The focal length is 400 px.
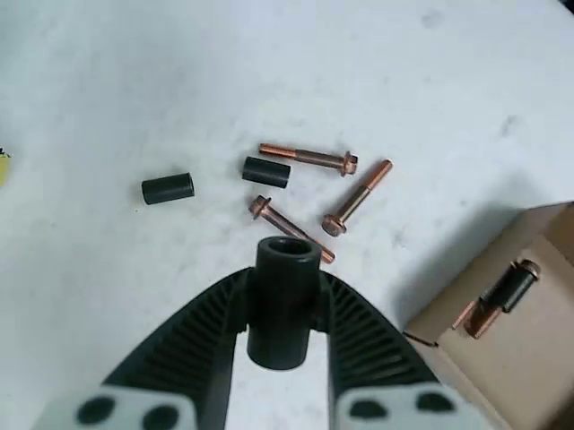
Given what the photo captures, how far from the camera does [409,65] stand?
1.035 ft

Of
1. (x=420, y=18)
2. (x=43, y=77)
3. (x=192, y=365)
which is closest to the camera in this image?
(x=192, y=365)

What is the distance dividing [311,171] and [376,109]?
2.75 inches

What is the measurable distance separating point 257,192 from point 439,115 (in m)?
0.154

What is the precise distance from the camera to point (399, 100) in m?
0.312

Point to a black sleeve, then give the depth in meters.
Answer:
(284, 309), 0.118 meters

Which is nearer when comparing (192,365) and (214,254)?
(192,365)

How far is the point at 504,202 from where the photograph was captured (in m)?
0.317

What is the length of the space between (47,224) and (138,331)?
9.5cm

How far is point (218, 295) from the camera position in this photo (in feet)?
0.366

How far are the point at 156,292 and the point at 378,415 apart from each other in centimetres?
23.7

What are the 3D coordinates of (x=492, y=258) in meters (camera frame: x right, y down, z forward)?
(0.140, 0.031, 0.289)

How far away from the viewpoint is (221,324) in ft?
0.327

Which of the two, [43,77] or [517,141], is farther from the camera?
[517,141]

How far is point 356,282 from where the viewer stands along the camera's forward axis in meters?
0.298

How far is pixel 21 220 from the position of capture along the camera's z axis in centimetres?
27.2

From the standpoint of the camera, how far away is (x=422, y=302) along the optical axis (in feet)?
0.994

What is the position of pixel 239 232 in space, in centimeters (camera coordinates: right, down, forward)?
(-4.1, 1.2, 29.1)
